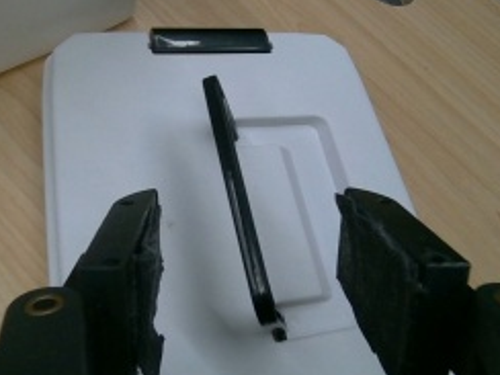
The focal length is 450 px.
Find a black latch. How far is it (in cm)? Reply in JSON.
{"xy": [210, 39], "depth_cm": 25.2}
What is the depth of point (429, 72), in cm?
31.8
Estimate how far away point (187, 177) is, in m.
0.212
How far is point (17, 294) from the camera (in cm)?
20.0
